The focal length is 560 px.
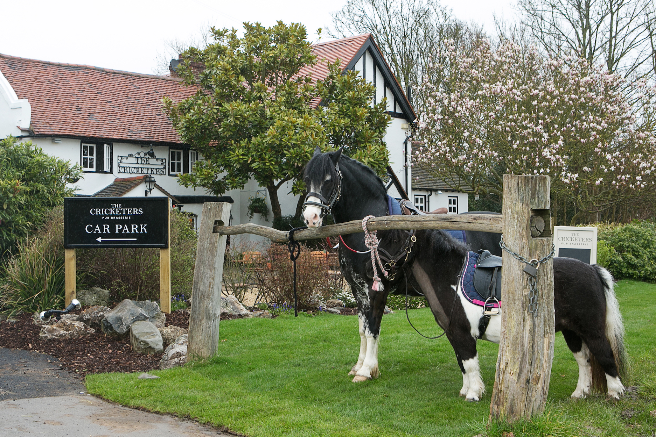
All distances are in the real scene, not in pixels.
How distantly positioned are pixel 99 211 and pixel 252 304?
3.91m

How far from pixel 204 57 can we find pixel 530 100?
11.1 meters

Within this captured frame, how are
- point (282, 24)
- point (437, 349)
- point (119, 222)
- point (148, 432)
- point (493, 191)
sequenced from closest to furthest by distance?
point (148, 432)
point (437, 349)
point (119, 222)
point (282, 24)
point (493, 191)

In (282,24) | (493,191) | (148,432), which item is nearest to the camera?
(148,432)

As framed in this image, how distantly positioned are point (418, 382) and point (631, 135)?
17016 millimetres

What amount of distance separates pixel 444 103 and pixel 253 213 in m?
8.65

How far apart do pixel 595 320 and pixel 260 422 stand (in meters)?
2.90

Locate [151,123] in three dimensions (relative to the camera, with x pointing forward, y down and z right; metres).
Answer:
(22.27, -3.77, -7.03)

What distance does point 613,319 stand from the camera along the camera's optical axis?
185 inches

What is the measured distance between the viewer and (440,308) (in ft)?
16.5

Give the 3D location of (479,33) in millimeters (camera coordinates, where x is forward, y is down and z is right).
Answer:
(29734, -9831, 8012)

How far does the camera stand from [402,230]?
5434 millimetres

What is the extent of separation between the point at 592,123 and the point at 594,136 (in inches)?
25.4

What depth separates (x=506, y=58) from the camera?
20.3 meters

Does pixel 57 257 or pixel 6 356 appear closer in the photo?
pixel 6 356

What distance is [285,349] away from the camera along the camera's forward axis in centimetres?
764

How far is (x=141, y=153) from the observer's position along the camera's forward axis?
846 inches

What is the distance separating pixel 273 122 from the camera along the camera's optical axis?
17.8 m

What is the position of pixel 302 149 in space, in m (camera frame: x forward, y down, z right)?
(17.14, -2.10, -0.79)

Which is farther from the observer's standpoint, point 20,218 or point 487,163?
point 487,163

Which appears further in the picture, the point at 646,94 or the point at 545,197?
the point at 646,94

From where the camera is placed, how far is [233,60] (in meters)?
18.5

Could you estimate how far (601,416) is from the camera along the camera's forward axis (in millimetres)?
4332
